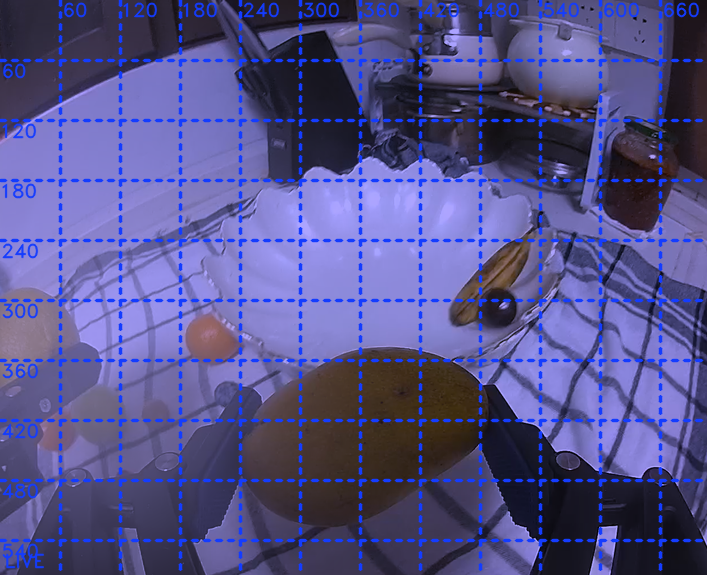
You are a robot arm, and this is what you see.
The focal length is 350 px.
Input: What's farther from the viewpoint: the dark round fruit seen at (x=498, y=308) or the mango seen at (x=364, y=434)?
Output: dark round fruit
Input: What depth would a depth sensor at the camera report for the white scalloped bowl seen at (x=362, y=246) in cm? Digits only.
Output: 36.5
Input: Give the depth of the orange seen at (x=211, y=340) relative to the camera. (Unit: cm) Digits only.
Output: 25.0
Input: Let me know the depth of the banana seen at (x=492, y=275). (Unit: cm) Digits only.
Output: 25.7
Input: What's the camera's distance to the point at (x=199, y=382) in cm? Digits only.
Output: 25.7
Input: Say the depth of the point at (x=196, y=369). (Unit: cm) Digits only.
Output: 26.8
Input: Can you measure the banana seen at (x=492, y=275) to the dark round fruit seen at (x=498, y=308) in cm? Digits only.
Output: 3.5
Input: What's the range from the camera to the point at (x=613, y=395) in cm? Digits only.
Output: 19.7
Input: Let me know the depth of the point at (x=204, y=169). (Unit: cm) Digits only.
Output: 51.2
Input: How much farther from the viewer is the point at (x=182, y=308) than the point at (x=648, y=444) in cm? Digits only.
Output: 16.6
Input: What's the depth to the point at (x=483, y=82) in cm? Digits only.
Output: 45.4
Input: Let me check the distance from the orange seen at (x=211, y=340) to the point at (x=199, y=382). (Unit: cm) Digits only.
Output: 4.1
